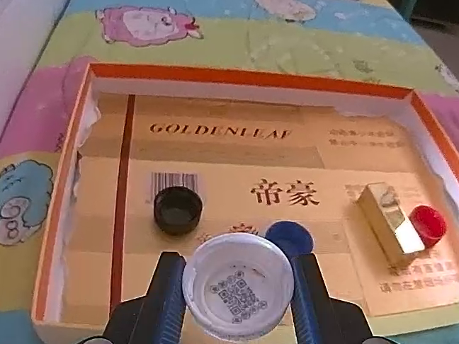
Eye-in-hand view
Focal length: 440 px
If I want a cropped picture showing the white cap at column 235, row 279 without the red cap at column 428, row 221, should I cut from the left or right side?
Right
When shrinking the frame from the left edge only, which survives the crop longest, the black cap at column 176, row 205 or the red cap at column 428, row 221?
The red cap
